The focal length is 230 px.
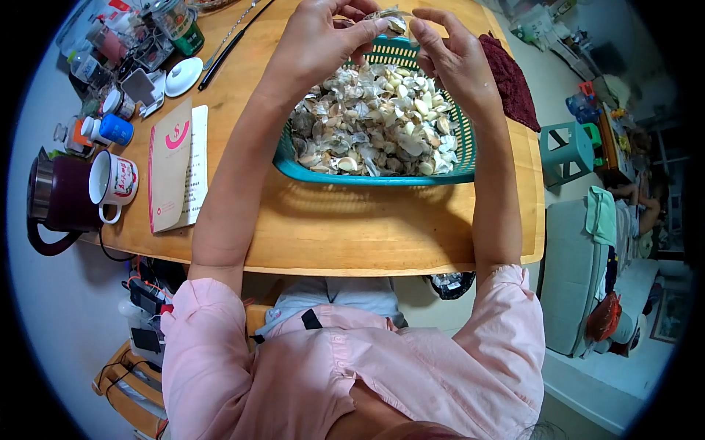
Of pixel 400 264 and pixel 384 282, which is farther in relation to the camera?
pixel 384 282

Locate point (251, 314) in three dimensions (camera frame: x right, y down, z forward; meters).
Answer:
(-0.311, 0.305, 0.590)

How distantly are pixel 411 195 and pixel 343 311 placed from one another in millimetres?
278

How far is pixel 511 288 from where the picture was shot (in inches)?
9.03

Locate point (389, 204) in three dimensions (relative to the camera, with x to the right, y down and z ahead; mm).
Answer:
(54, -14, 335)

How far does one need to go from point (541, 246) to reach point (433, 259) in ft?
0.96

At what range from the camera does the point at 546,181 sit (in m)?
1.17

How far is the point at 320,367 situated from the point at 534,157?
22.41 inches

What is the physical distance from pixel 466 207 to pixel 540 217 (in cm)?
22.1

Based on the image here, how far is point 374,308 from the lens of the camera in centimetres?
48.4

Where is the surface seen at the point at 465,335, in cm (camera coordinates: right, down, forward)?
(14.8, 16.1, 24.1)

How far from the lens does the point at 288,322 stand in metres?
0.42

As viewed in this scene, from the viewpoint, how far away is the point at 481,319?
24.0 centimetres

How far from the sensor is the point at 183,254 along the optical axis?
0.28 meters

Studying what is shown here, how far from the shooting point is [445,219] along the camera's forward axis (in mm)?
344

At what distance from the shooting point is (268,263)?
31.4cm

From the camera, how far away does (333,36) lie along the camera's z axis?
13.1 cm

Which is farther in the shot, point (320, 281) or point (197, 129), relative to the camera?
point (320, 281)

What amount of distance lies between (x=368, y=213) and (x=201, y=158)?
11.11 inches

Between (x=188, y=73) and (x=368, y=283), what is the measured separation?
0.58 m
